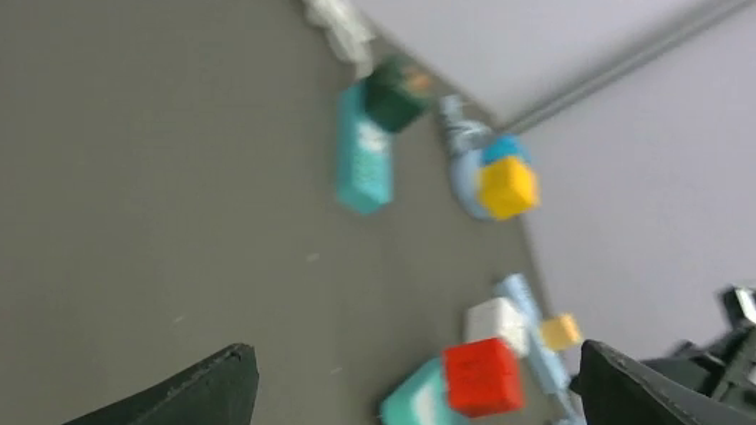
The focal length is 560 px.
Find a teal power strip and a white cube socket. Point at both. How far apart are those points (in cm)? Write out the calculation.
Teal power strip: pixel (365, 145), depth ~ 59.9 cm
White cube socket: pixel (493, 318), depth ~ 65.3 cm
Offset across the image ~ 23.7 cm
Depth offset = 65.3 - 59.9 = 5.4 cm
Total distance = sqrt(offset across the image**2 + depth offset**2) = sqrt(23.7**2 + 5.4**2) = 24.3 cm
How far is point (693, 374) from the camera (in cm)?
40.2
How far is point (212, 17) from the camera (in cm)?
52.8
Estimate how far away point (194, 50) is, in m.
0.492
